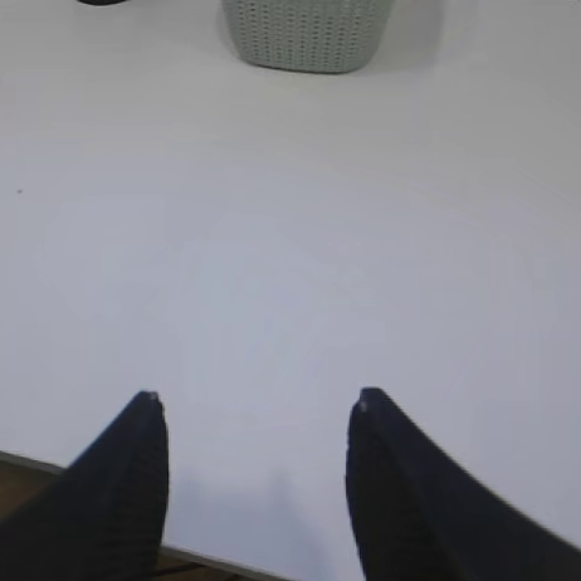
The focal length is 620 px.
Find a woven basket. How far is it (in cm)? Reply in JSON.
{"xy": [321, 37], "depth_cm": 51.0}
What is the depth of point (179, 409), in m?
0.352
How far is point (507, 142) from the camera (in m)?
0.483
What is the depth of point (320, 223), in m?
0.436
